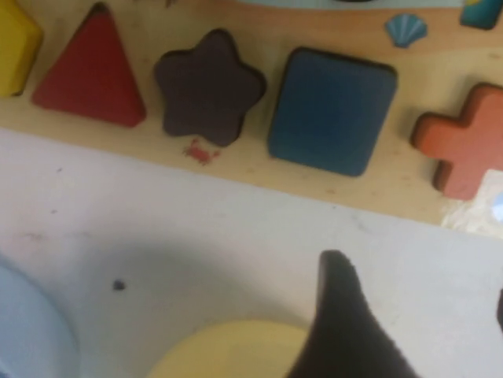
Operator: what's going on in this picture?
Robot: a dark gripper finger is over a white surface with a wooden board of colorful shape pieces, plus parts of a yellow and a light blue round object.
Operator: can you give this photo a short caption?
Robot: a wooden shape puzzle on a white surface, seen from above by a gripper camera.
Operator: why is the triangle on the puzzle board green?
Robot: the triangle isn't green, it's red.
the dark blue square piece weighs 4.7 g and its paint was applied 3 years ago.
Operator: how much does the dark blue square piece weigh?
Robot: 4.7 g
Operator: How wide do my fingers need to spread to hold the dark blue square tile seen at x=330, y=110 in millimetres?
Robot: Around 34 mm.
